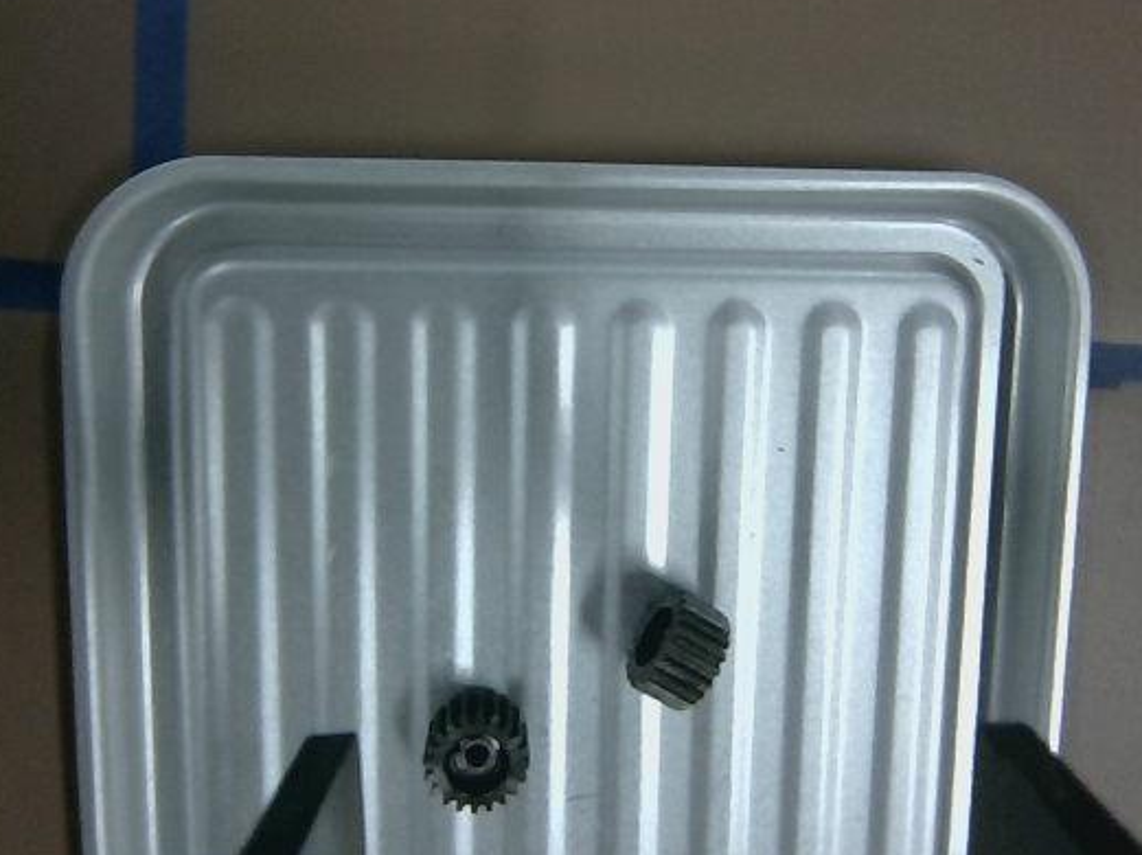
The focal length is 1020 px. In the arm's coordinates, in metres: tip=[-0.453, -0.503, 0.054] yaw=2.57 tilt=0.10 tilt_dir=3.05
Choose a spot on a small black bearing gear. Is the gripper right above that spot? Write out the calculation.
Small black bearing gear: pixel (476, 746)
Going straight down, the gripper lands at: (622, 654)
Error right in the image: about -0.031 m
Error up in the image: about -0.019 m
Image right, in the arm's axes = (cos(yaw), sin(yaw)) = (cos(2.57), sin(2.57)) = (-0.841, 0.541)
Image up, in the arm's axes = (-sin(yaw), cos(yaw)) = (-0.541, -0.841)
Move = error right * image right + error up * image up = -0.031 * (-0.841, 0.541) + (-0.019) * (-0.541, -0.841) = (0.036, -0.001) m
Goal = tip + move = (-0.453, -0.503) + (0.036, -0.001) = (-0.417, -0.504) m
Length of the move = sqrt(0.036^2 + (-0.001)^2) = 0.036 m
Lined up (within 0.02 m)? 0.036 >= 0.02, so no
